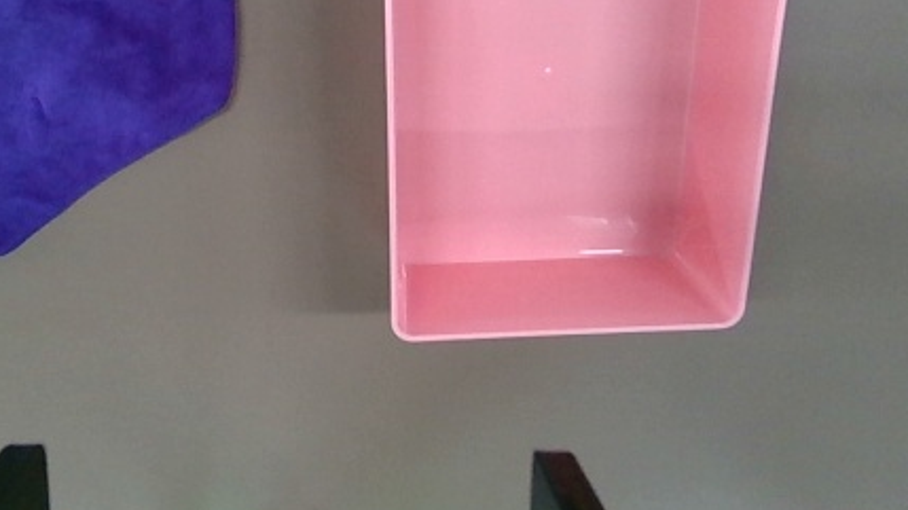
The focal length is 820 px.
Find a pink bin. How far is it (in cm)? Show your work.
Pixel: (758, 81)
Edge pixels: (388, 88), (775, 79)
Span in pixels = sqrt((775 - 388)^2 + (88 - 79)^2) = 387 px
True span ≈ 25.3 cm
Depth = focal length * true span / span in pixels = 820 * 25.3 / 387 = 53.6 cm
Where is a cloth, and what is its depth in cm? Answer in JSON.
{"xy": [83, 81], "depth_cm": 58.5}
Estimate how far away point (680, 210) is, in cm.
63.0
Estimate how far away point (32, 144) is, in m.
0.61
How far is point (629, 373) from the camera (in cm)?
68.2
